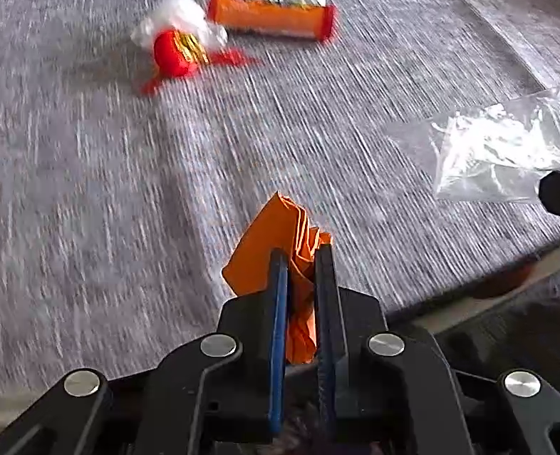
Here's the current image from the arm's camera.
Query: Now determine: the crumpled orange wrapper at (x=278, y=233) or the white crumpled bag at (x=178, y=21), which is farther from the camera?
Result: That's the white crumpled bag.
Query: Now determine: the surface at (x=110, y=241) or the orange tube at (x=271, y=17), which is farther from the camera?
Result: That's the orange tube at (x=271, y=17).
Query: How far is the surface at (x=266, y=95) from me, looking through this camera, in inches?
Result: 11.2 in or so.
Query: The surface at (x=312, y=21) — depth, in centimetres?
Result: About 29.7 cm from the camera.
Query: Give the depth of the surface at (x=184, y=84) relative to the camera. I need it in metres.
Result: The depth is 0.282 m.
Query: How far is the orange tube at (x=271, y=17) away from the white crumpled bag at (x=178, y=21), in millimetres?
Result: I get 69 mm.
